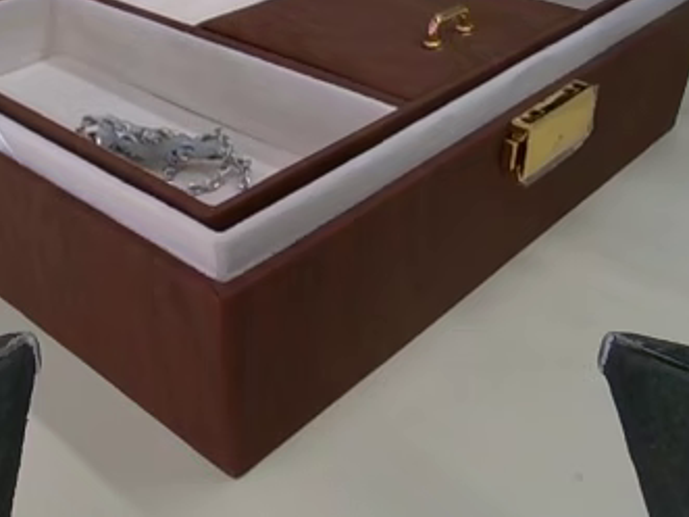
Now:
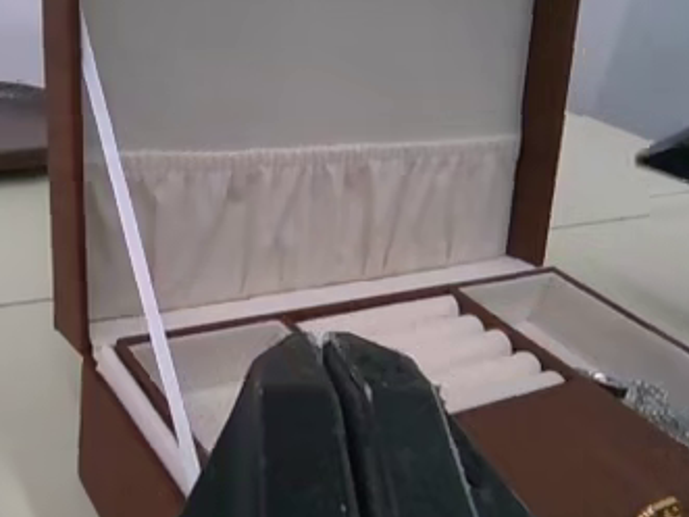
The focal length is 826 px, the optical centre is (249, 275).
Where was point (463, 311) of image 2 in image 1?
out of view
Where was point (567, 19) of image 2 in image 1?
out of view
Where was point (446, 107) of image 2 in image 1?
out of view
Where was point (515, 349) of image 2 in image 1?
out of view
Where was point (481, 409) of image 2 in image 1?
[272, 0]
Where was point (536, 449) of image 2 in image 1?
[328, 15]
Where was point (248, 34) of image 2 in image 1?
out of view
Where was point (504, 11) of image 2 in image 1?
out of view
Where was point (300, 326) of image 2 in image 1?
out of view
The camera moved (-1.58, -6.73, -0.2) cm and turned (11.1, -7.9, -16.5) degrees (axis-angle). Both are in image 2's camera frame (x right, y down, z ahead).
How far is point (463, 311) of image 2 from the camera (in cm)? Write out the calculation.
In image 1: out of view, so can't triangulate
Estimated depth ≈ 33.2 cm
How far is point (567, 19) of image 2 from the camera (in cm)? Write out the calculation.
In image 1: out of view, so can't triangulate
Estimated depth ≈ 35.3 cm
